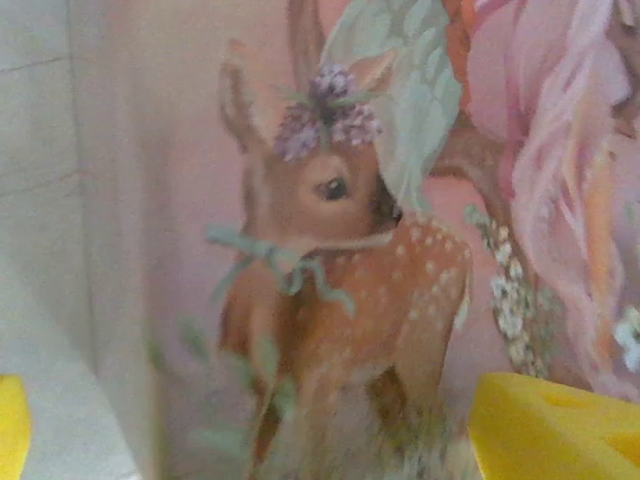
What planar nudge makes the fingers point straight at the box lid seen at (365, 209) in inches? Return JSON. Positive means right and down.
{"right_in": 0.7, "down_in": -1.3}
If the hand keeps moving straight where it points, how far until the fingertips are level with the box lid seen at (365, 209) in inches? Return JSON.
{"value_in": 0.3}
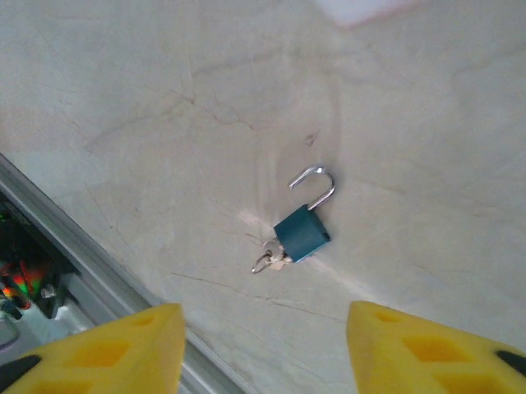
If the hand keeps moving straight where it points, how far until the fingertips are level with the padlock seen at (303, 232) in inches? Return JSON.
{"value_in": 3.2}
